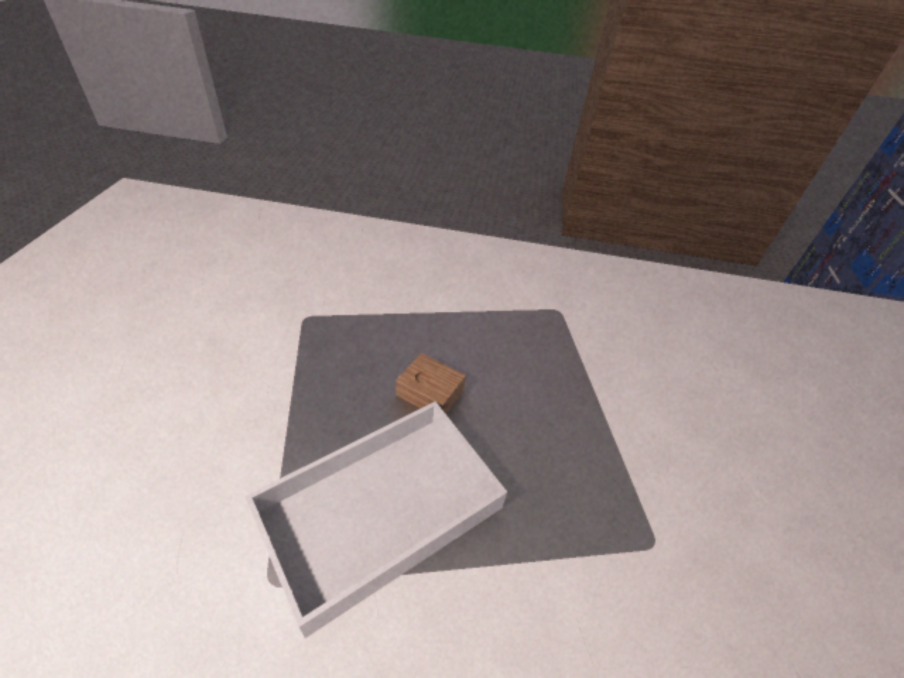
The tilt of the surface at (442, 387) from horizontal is 1°.
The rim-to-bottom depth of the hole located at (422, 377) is 0.5cm.
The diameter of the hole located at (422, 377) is 1.7cm.
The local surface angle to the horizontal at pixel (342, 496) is 0°.
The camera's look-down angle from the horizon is 45°.
